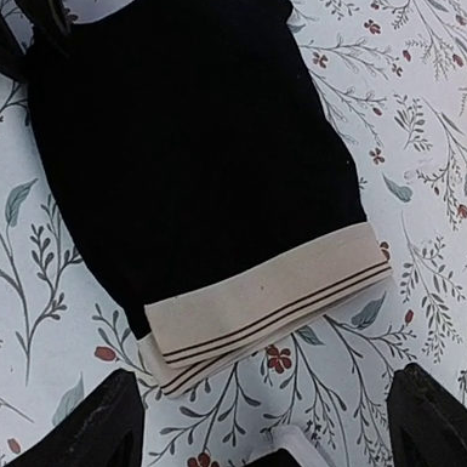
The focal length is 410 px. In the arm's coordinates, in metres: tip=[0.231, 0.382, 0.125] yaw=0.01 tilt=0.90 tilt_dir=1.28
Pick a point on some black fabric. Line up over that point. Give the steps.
Black fabric: at (194, 159)
Going straight down, the gripper lands at: (189, 367)
Gap right in the picture ~ -0.001 m
Gap up in the picture ~ 0.109 m
Picture right, in the arm's axes = (cos(yaw), sin(yaw)) = (cos(0.01), sin(0.01)) = (1.000, 0.010)
Picture up, in the arm's axes = (-sin(yaw), cos(yaw)) = (-0.010, 1.000)
Move = gap right * picture right + gap up * picture up = -0.001 * (1.000, 0.010) + 0.109 * (-0.010, 1.000) = (-0.002, 0.109) m
Goal = tip + move = (0.231, 0.382) + (-0.002, 0.109) = (0.229, 0.491) m
Distance to move = sqrt((-0.002)**2 + 0.109**2) = 0.109 m
Lined up before moving (within 0.02 m)? 0.109 >= 0.02, so no
